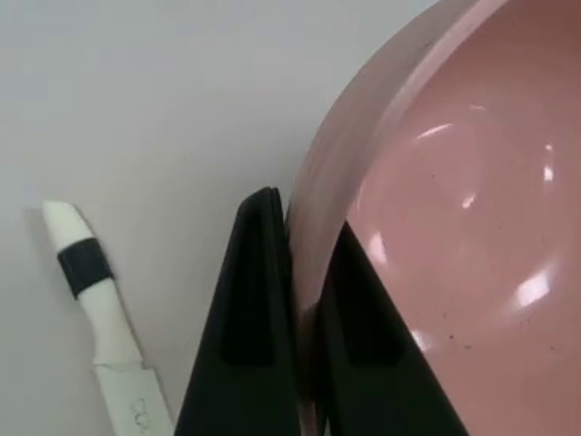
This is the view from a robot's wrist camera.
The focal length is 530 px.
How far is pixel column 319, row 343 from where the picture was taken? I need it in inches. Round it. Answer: About 3 in.
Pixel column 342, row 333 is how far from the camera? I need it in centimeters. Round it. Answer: Roughly 8 cm.
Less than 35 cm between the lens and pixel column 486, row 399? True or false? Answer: True.
